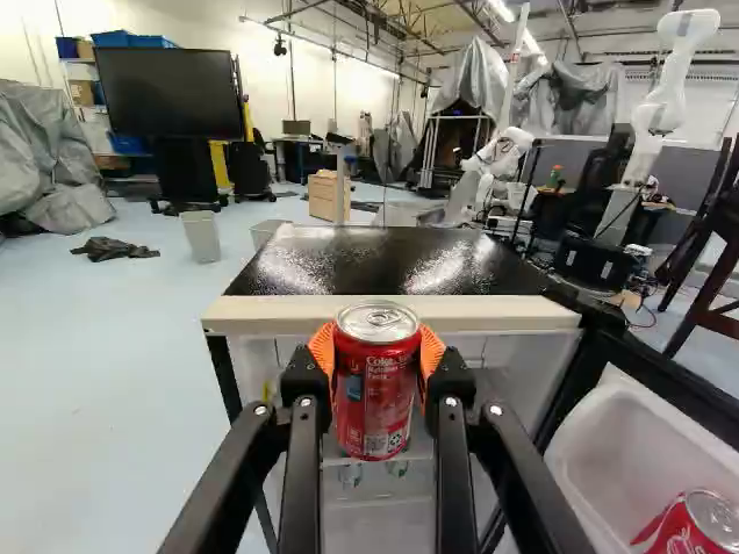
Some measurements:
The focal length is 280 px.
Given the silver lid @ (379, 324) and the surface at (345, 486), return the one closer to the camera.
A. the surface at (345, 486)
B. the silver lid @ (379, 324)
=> B. the silver lid @ (379, 324)
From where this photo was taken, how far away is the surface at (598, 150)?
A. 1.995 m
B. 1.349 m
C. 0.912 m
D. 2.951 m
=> A. 1.995 m
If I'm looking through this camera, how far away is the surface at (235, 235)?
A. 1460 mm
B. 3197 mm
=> B. 3197 mm
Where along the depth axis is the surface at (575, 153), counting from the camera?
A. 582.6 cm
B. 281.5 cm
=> B. 281.5 cm
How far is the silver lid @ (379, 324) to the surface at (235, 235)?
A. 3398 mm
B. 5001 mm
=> A. 3398 mm
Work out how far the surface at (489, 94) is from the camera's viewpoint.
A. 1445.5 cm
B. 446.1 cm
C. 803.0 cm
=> B. 446.1 cm
